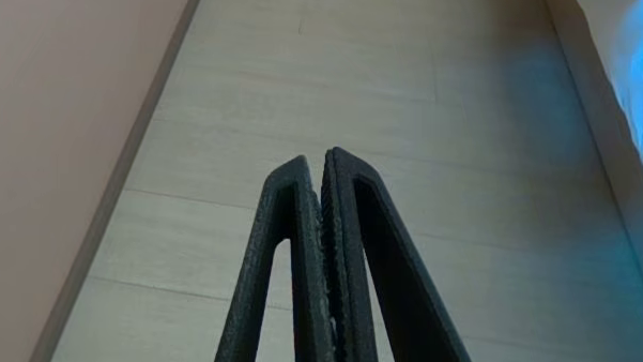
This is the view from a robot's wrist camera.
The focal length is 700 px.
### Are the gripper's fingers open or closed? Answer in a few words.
They are closed.

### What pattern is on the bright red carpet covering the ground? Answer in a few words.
No red carpet; it's pale planks.

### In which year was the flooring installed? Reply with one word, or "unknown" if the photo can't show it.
Unknown

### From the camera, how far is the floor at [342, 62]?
4.9 ft.

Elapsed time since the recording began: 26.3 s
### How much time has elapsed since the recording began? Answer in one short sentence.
26.3 seconds have elapsed since the recording began.

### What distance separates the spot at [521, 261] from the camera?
3.7 ft.

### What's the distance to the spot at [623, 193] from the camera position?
4.1 ft.

